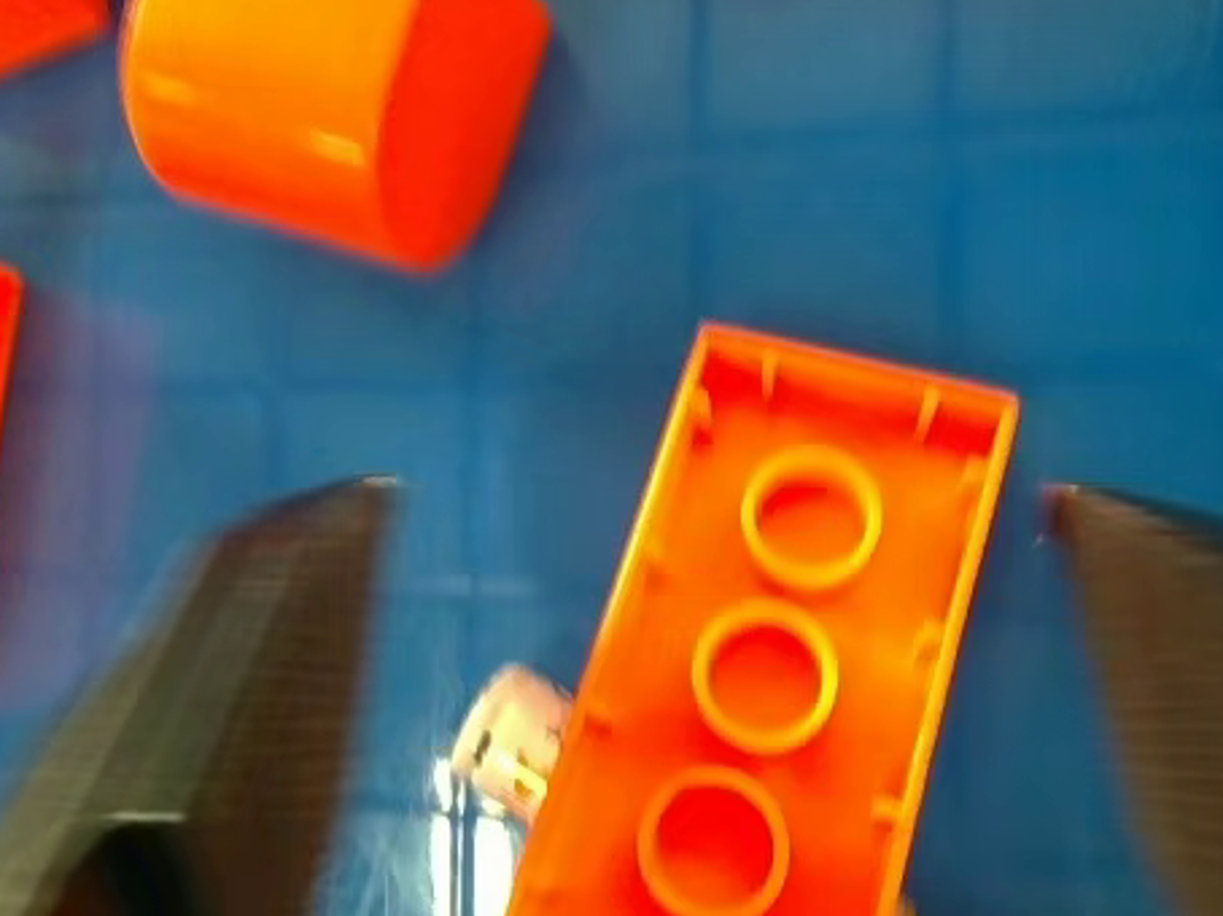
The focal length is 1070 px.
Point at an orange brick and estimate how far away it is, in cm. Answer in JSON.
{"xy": [709, 876], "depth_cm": 9.7}
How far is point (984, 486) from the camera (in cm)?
10.3
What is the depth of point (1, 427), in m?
0.145
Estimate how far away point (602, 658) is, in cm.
10.3
